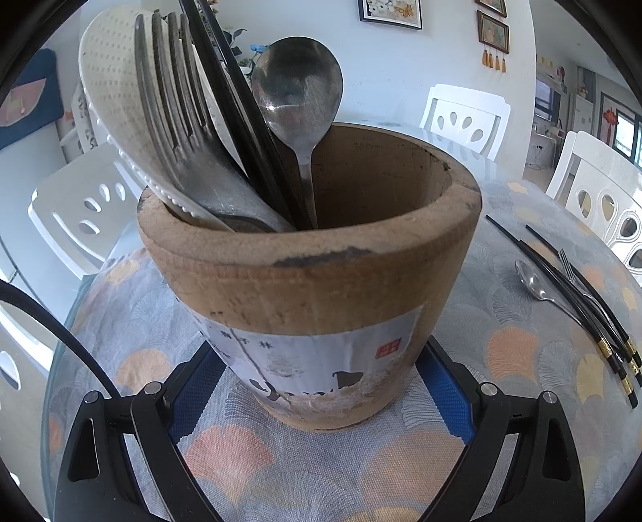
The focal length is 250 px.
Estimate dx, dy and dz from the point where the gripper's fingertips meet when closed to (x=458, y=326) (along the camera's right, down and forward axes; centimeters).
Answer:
(9.6, 0.5, 1.7)

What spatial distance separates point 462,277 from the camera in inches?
7.04

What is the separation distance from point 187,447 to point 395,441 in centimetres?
11.7

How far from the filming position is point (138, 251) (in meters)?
0.248

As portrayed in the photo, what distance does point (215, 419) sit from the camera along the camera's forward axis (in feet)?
0.376

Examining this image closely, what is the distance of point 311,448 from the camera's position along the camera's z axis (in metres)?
0.103

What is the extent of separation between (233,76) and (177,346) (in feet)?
0.556

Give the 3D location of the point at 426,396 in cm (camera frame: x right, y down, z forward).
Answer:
(6.2, 7.3, 11.7)

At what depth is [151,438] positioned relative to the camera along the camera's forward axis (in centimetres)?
4.3

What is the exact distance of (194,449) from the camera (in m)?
0.098

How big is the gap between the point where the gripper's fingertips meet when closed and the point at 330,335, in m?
0.092

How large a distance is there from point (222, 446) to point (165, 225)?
125 mm

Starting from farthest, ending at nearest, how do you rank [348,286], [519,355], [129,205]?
1. [129,205]
2. [519,355]
3. [348,286]

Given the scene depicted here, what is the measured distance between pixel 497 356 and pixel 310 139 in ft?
0.549

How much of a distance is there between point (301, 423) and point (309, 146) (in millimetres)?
119

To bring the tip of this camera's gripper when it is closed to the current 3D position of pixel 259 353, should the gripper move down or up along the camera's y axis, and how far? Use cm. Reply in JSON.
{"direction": "up", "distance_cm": 1.7}

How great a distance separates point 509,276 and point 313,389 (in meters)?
0.208

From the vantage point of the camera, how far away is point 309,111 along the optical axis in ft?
0.256

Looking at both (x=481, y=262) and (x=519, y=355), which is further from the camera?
(x=481, y=262)

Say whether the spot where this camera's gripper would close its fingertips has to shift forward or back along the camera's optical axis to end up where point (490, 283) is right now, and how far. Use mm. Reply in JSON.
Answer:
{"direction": "forward", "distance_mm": 40}

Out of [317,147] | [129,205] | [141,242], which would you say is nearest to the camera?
[317,147]

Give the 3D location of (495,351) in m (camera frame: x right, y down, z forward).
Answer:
(0.119, 0.056, 0.127)

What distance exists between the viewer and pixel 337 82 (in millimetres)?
74

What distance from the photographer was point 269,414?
0.118m

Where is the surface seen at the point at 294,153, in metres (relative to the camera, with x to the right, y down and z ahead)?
(-0.009, -0.045, 0.088)

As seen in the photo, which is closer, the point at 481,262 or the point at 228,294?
the point at 228,294

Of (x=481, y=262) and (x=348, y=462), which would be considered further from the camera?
(x=481, y=262)
